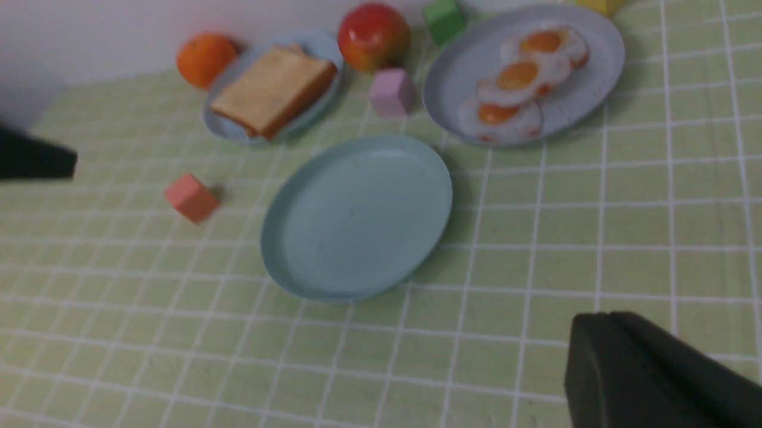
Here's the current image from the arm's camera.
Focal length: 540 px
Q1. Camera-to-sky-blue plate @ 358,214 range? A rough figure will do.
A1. ~20 inches.

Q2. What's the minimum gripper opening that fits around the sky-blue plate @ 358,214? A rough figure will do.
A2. ~7 inches.

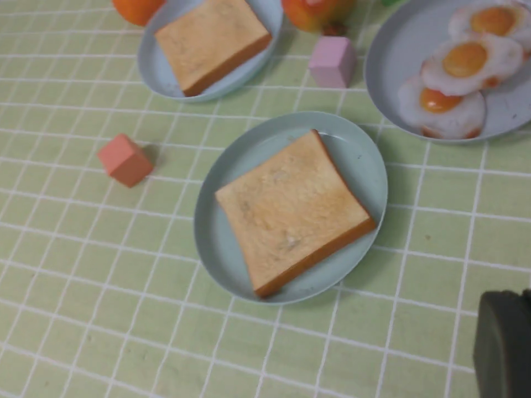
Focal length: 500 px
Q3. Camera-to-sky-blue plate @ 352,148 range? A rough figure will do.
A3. ~18 inches.

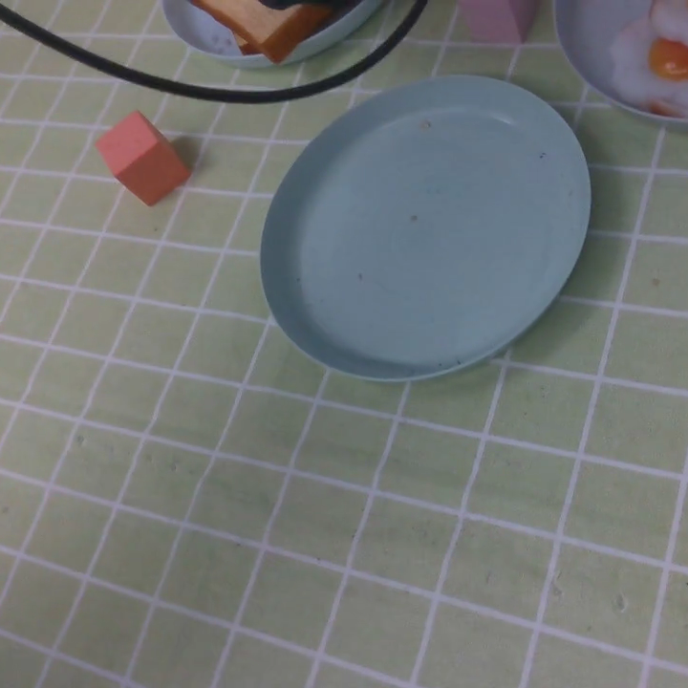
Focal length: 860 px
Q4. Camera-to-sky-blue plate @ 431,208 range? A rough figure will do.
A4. ~19 inches.

